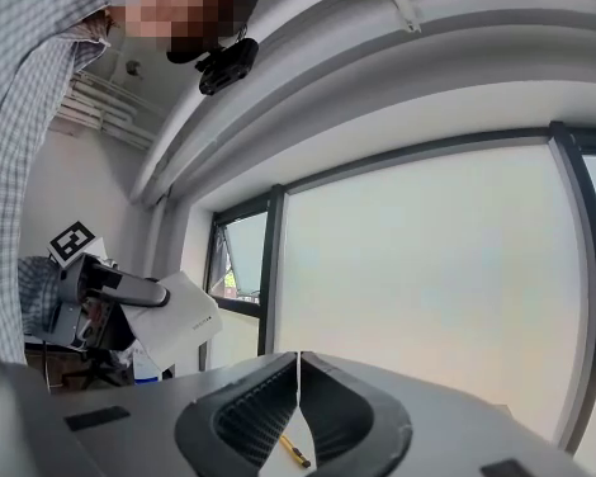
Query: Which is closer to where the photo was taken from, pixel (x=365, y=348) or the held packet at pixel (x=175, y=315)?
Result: the held packet at pixel (x=175, y=315)
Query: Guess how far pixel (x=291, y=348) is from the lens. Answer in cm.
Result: 101.7 centimeters
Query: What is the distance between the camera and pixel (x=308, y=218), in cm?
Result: 117.7 centimeters
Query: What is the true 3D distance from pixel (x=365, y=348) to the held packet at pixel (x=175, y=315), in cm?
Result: 84.7 centimeters
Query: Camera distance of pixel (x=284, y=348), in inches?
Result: 41.1 inches
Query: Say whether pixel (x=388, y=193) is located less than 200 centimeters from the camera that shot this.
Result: yes
